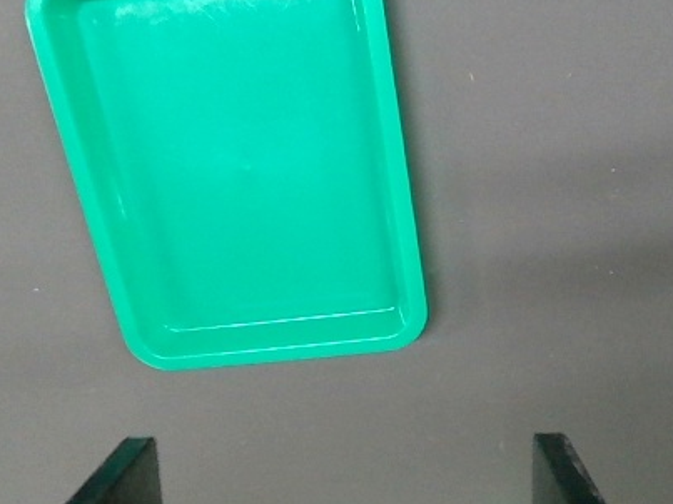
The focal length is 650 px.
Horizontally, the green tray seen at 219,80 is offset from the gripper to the left.
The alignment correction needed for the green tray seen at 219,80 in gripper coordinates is 12.3 centimeters left and 15.2 centimeters up.
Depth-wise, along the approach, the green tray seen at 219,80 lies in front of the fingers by 35.6 centimeters.
